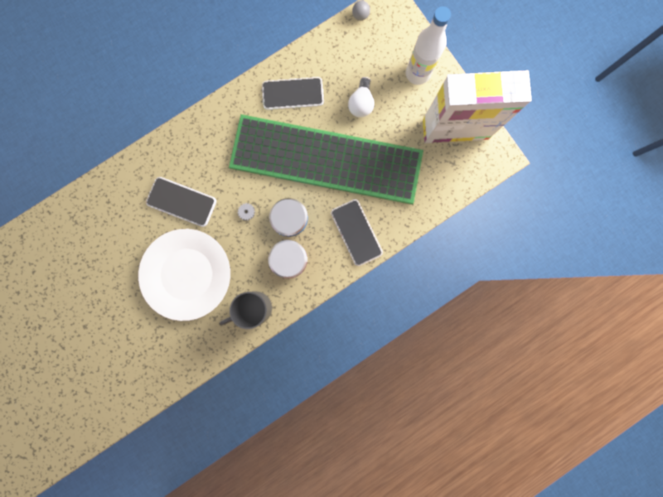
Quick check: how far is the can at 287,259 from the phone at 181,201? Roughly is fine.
284 mm.
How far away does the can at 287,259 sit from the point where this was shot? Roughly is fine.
991 mm.
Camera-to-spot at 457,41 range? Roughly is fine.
2054 mm.
